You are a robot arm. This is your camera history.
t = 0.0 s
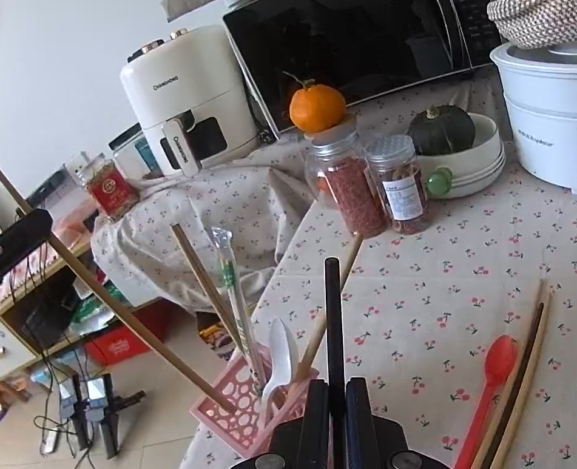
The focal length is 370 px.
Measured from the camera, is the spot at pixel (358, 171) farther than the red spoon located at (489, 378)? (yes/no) Yes
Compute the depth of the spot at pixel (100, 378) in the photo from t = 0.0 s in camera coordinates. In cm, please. 85.6 centimetres
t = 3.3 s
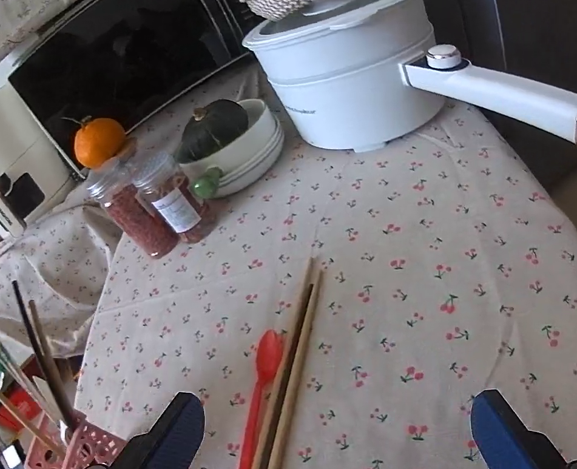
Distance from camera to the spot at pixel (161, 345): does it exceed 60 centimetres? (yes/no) No
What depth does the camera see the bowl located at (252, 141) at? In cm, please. 47.7 centimetres
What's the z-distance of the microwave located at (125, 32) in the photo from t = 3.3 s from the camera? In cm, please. 51.7 centimetres
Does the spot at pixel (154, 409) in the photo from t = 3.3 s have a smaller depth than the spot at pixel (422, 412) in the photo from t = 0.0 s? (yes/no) No
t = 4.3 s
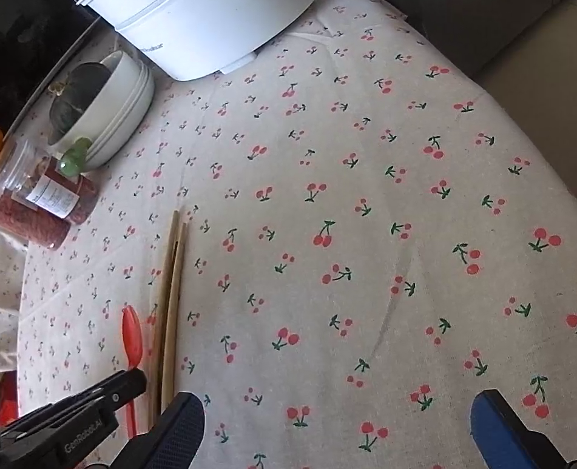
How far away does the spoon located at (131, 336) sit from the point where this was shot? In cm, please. 26.7 centimetres
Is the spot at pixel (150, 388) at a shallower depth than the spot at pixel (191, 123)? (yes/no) Yes
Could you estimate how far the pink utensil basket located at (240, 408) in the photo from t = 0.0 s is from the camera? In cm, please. 26.5 centimetres
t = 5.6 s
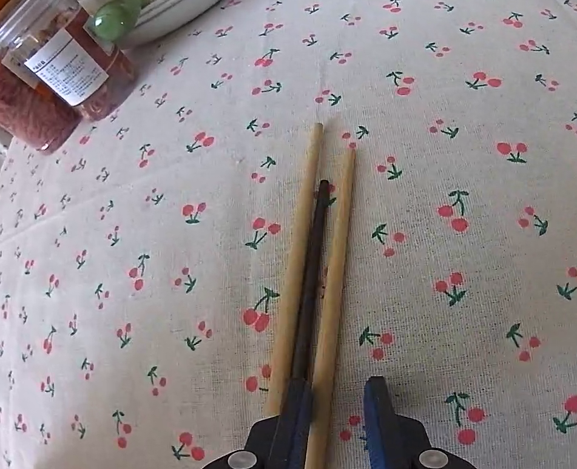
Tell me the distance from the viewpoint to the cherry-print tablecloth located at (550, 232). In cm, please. 11.7 centimetres
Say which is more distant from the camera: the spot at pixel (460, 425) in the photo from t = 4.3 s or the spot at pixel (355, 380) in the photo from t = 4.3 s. The spot at pixel (355, 380) in the photo from t = 4.3 s
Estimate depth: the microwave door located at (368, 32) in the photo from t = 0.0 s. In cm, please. 56.0 centimetres
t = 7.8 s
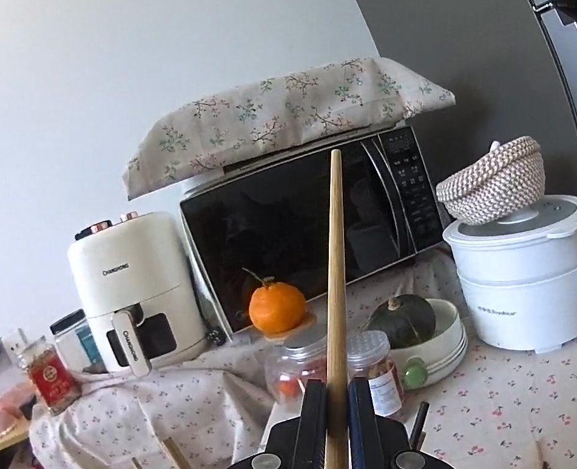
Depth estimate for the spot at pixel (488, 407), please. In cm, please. 36.8 centimetres
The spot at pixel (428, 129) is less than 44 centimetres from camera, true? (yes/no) No
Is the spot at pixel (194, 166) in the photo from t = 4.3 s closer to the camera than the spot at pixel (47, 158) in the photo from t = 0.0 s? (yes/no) Yes
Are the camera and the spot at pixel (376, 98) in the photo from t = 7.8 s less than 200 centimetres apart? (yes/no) Yes
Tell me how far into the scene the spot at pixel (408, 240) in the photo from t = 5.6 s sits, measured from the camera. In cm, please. 13.7 centimetres
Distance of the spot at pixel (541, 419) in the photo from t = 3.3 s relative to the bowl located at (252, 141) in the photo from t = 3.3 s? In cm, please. 43.5 centimetres
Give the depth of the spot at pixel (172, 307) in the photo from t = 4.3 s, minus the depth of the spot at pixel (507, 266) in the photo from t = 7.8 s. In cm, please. -14.6 centimetres
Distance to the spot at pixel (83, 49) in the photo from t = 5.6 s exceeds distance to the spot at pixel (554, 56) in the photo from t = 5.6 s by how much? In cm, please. 6.2 centimetres
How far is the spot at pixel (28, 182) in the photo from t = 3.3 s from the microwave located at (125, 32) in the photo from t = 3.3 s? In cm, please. 34.1 centimetres
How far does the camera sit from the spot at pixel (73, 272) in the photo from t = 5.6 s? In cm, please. 20.2 centimetres
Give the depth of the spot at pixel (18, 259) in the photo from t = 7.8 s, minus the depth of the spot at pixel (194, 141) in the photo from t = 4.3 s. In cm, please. 47.7 centimetres
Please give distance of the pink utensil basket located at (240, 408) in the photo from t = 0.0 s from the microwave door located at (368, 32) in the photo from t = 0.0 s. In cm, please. 58.6 centimetres
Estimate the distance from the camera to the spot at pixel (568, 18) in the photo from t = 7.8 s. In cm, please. 40.1 centimetres
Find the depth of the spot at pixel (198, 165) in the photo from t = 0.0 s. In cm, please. 69.1 centimetres
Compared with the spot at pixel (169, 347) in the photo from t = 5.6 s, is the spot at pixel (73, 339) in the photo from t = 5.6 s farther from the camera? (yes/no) Yes
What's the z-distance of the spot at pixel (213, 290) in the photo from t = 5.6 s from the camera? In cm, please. 15.9 centimetres
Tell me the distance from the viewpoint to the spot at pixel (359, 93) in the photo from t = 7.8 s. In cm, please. 62.9 centimetres
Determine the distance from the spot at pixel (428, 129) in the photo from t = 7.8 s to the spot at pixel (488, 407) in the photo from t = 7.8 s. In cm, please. 72.2 centimetres
